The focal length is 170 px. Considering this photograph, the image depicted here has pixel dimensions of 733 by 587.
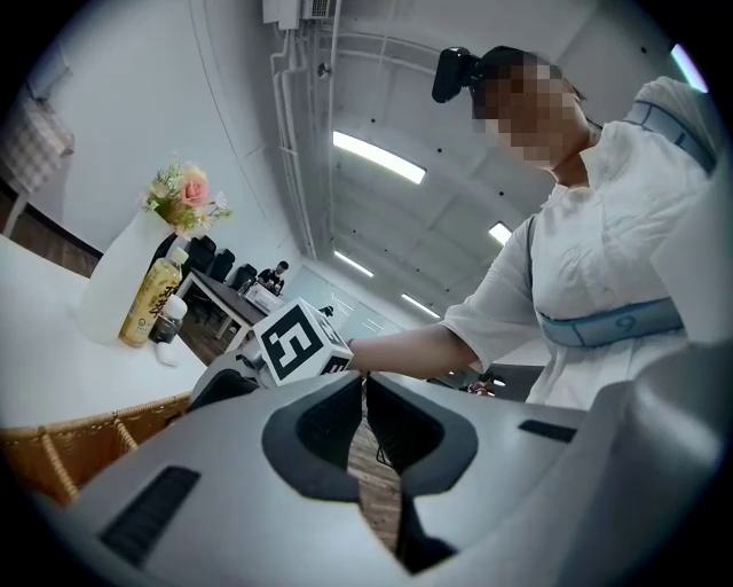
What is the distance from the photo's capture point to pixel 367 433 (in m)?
2.01

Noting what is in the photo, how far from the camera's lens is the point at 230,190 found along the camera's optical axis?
196.8cm

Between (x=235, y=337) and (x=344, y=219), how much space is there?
162.96 inches

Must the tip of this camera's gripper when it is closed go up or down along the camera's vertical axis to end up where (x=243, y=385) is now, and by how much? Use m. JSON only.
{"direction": "down", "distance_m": 0.054}

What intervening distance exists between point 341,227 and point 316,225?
745 mm

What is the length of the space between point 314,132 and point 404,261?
362.5 centimetres

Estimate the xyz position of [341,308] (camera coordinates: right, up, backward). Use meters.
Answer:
(-0.747, -0.562, -5.193)

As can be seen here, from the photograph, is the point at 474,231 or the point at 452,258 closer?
the point at 474,231

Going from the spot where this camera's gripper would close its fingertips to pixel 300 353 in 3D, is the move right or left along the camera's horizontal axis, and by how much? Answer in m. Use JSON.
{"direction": "left", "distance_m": 0.065}

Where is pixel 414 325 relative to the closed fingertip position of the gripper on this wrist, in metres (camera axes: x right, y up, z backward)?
(1.528, -1.065, -5.316)

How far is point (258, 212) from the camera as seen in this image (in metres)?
2.79

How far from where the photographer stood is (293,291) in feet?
16.44

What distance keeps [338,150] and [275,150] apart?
1.12m

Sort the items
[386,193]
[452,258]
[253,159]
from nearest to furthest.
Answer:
1. [253,159]
2. [386,193]
3. [452,258]

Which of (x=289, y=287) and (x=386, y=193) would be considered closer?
(x=386, y=193)

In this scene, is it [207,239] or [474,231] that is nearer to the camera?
[207,239]

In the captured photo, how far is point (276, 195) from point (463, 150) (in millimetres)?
3282

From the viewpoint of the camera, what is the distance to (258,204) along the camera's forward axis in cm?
267.0

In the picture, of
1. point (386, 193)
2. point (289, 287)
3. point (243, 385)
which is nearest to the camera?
point (243, 385)

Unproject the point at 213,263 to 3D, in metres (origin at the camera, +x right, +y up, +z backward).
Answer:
(-2.504, 0.449, -2.280)

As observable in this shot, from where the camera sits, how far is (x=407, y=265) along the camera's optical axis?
4.77 meters

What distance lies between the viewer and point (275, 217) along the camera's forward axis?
333.7 centimetres

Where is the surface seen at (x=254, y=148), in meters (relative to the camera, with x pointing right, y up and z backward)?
(-1.636, 2.085, -1.847)

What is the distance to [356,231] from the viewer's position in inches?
183.65

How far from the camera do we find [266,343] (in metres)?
0.15

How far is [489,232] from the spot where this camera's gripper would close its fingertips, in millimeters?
2197

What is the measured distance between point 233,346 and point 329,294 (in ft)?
13.75
